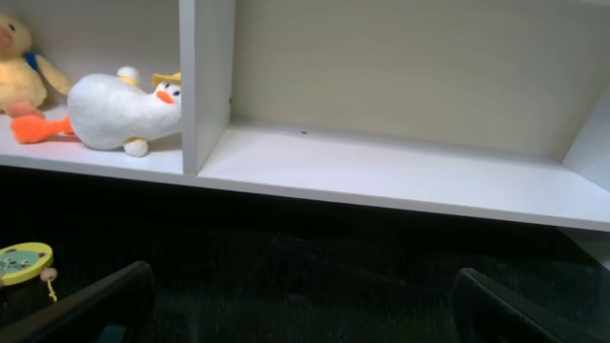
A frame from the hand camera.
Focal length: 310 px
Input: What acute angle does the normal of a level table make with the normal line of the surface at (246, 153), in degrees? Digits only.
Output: 0
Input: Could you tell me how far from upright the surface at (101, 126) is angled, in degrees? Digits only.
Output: 1
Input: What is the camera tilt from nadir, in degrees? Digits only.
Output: 63
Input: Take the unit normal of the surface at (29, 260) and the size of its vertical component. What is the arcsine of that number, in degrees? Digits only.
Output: 86
